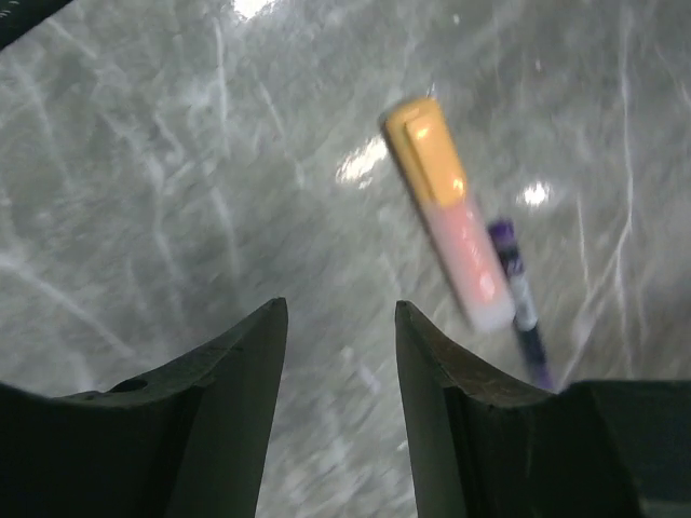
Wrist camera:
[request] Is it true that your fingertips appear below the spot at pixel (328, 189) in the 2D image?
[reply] Yes.
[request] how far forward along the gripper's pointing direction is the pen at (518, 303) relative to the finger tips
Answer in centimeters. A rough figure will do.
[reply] Roughly 4 cm.
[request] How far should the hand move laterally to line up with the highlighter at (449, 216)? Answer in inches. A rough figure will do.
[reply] Should be 2 in right.
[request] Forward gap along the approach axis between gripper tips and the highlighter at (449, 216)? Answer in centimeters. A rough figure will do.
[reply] 5 cm or so.
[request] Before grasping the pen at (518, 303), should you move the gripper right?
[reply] Yes
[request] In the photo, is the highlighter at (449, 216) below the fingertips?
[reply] No.
